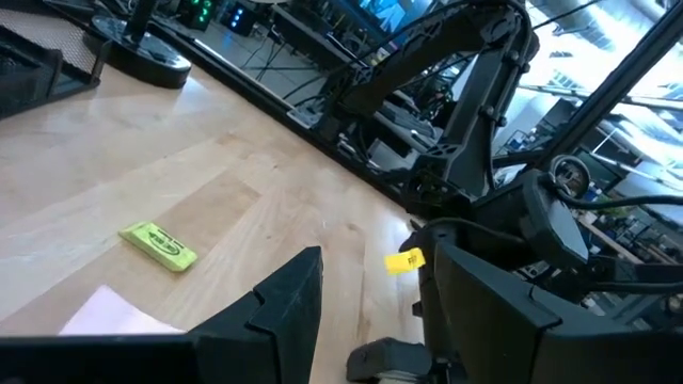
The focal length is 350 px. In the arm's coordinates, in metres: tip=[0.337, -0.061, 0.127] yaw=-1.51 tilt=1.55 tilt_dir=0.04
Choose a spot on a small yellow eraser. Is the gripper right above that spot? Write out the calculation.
Small yellow eraser: pixel (143, 234)
Spot straight below the gripper: below the picture
Error right in the picture ≈ -0.090 m
Error up in the picture ≈ 0.113 m
Picture right, in the arm's axes = (cos(yaw), sin(yaw)) = (cos(-1.51), sin(-1.51)) = (0.061, -0.998)
Picture up, in the arm's axes = (-sin(yaw), cos(yaw)) = (0.998, 0.061)
Move = error right * picture right + error up * picture up = -0.090 * (0.061, -0.998) + 0.113 * (0.998, 0.061) = (0.107, 0.097) m
Goal = tip + move = (0.337, -0.061) + (0.107, 0.097) = (0.444, 0.036) m
Length of the move = sqrt(0.107^2 + 0.097^2) = 0.144 m
Lined up (within 0.02 m)? 0.144 >= 0.02, so no
